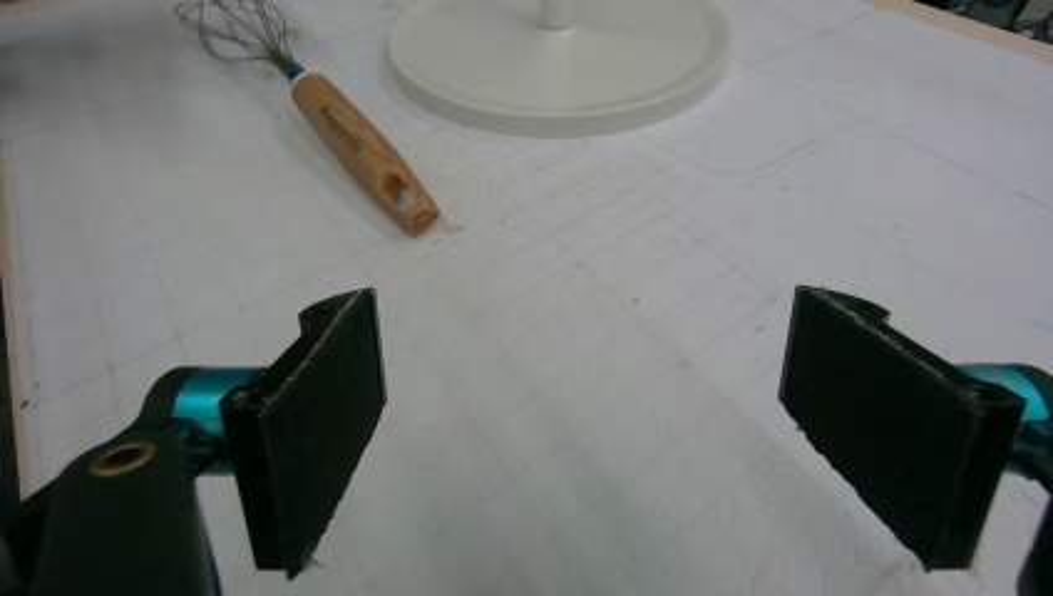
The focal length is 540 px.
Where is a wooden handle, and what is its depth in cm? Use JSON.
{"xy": [361, 147], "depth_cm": 24.0}
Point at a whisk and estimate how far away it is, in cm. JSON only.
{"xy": [239, 28], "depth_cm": 37.2}
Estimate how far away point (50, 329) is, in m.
0.203
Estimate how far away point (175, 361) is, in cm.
19.1
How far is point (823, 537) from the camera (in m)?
0.146
